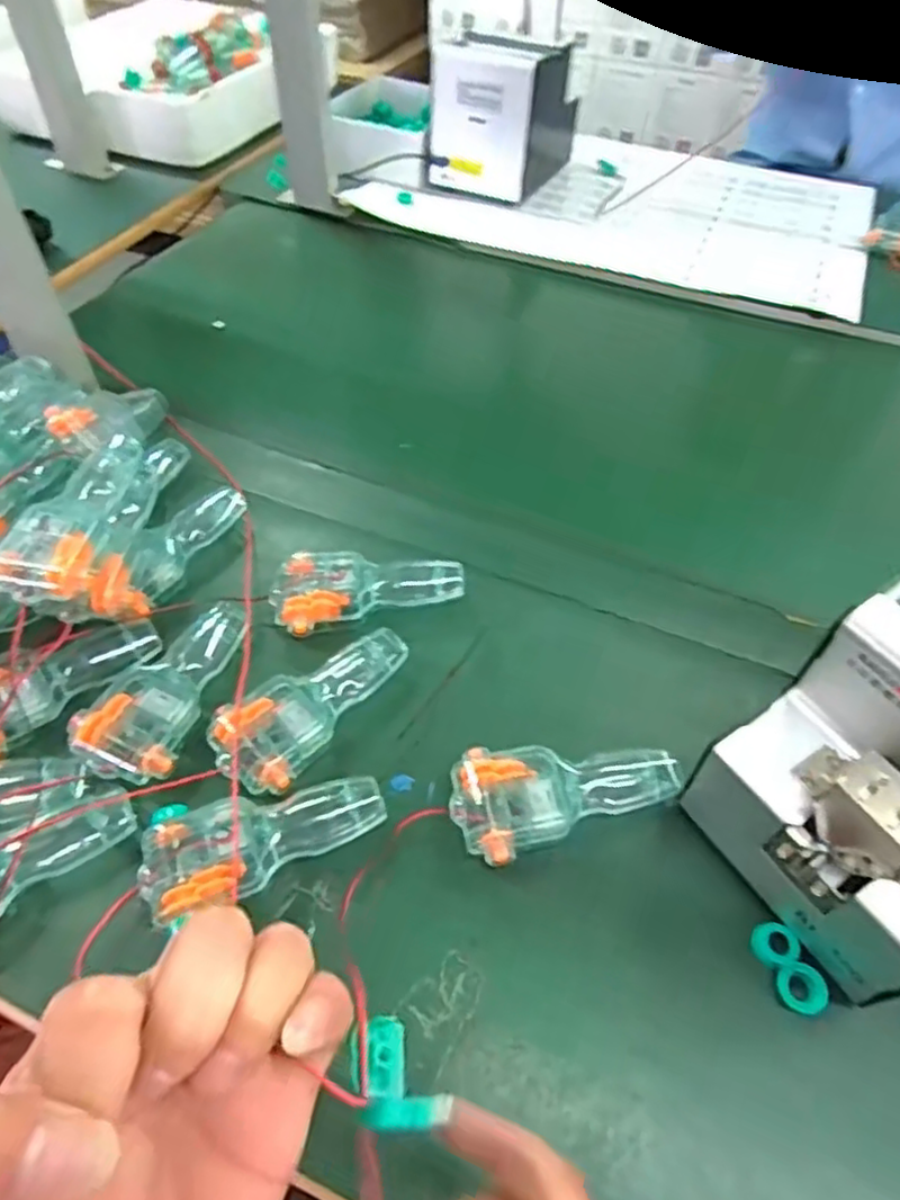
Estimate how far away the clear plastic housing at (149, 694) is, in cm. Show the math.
Edge pixels: (76, 757), (245, 611)
Real span: about 13.5 cm
Apparent span = sqrt((245 - 76)^2 + (757 - 611)^2) = 223 px
Focal length: about 730 px
Depth = focal length * real span / apparent span = 730 * 13.5 / 223 = 44.2 cm
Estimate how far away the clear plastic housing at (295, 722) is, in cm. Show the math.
Edge pixels: (388, 628), (242, 786)
Real span: about 12.9 cm
Apparent span = sqrt((388 - 242)^2 + (786 - 628)^2) = 215 px
Depth = focal length * real span / apparent span = 730 * 12.9 / 215 = 43.8 cm
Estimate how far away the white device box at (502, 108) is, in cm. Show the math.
Edge pixels: (504, 36), (504, 203)
Real span: about 20.4 cm
Apparent span = 203 - 36 = 167 px
Depth = focal length * real span / apparent span = 730 * 20.4 / 167 = 89.2 cm
